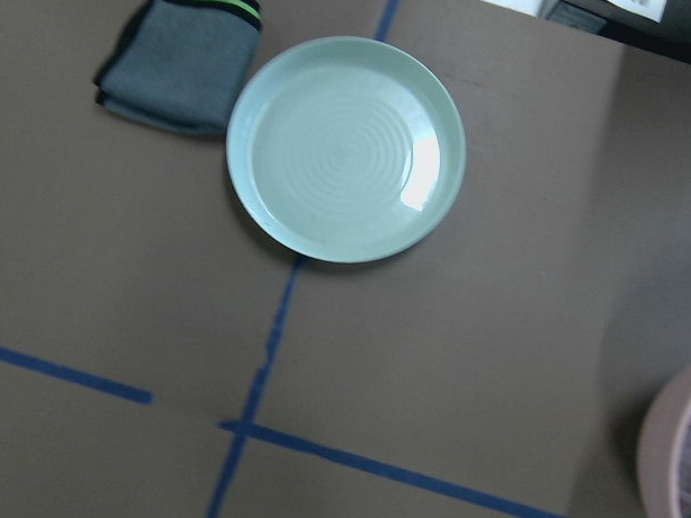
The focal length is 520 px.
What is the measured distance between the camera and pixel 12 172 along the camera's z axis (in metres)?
0.41

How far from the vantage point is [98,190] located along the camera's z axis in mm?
414

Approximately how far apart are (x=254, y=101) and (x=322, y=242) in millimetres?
126

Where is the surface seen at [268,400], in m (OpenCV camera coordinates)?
(-0.058, 0.107, 0.394)

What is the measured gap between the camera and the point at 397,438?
395mm

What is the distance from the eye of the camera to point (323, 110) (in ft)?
1.41

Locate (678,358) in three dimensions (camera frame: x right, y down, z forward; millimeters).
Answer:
(265, 79, 412)

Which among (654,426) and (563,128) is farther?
(563,128)

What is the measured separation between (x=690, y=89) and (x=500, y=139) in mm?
178

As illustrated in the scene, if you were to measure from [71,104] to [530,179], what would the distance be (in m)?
0.38

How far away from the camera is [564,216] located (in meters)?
0.43

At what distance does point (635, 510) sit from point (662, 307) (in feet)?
0.52

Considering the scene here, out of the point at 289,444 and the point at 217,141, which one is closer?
the point at 289,444

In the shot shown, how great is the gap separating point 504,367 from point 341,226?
16.9cm

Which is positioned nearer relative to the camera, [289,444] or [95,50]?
[289,444]

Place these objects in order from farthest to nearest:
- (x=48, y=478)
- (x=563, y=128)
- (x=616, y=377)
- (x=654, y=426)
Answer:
1. (x=563, y=128)
2. (x=616, y=377)
3. (x=48, y=478)
4. (x=654, y=426)

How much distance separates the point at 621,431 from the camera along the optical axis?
40.2 centimetres

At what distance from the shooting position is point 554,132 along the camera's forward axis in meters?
0.44

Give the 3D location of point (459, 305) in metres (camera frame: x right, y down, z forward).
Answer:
(0.091, 0.037, 0.413)

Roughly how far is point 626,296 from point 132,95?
1.391 ft

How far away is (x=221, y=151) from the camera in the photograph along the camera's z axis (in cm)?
42.3

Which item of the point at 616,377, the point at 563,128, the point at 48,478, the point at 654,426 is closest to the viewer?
the point at 654,426

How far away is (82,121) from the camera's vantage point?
0.42 meters
